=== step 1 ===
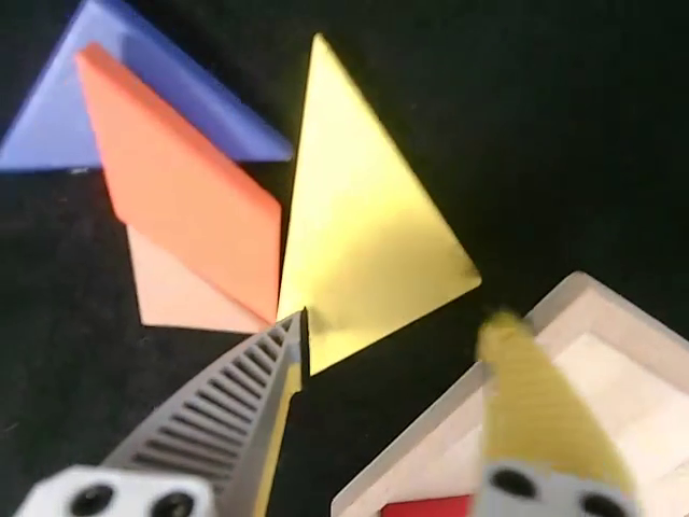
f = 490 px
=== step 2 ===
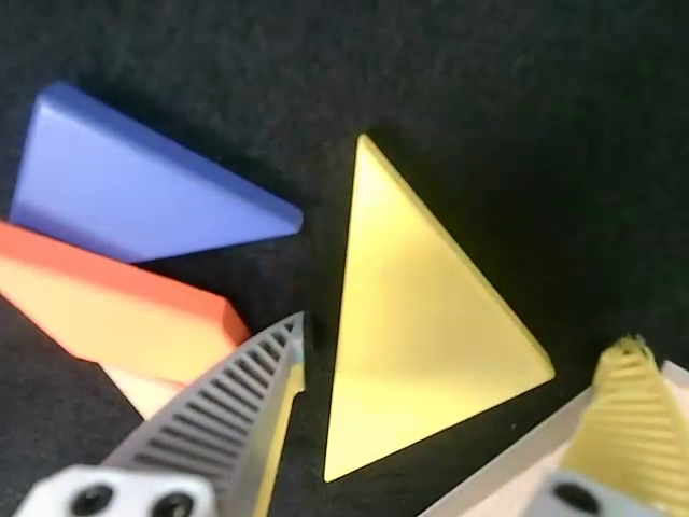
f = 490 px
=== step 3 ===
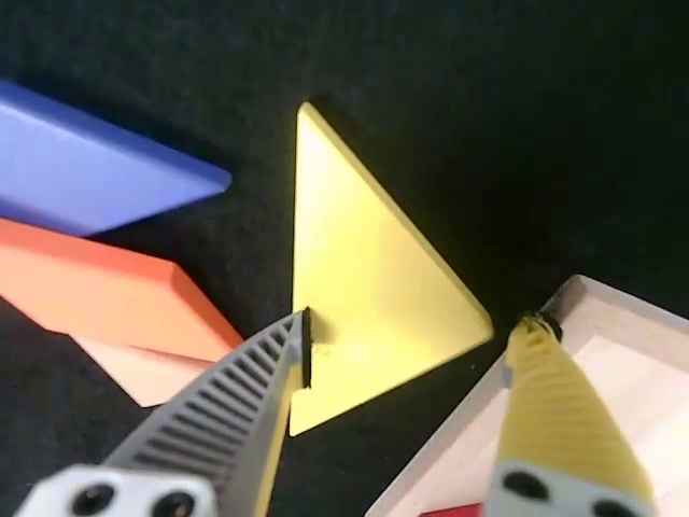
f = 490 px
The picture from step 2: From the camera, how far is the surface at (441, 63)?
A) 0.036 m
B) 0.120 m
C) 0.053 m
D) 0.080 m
D)
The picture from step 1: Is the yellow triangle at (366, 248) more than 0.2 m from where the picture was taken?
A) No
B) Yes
A)
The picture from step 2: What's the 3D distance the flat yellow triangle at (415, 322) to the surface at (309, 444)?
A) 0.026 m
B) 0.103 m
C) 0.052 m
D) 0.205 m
C)
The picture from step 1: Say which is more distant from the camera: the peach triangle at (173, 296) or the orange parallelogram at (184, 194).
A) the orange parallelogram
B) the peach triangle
B)
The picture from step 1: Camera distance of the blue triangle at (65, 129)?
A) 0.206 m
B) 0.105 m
B)
